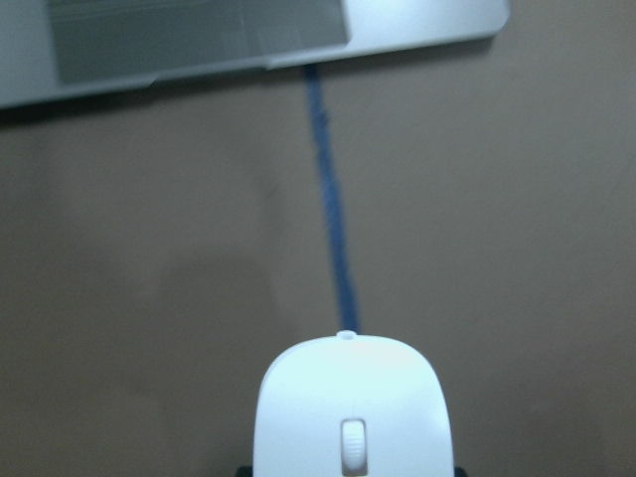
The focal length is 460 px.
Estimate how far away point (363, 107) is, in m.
0.235
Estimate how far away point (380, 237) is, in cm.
23.5
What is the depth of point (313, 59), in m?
0.233
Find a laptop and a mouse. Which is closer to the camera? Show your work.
Laptop: at (65, 49), depth ≈ 21.7 cm
Mouse: at (352, 404), depth ≈ 13.1 cm
Compare the depths: 13.1 < 21.7
Closer to the camera: mouse
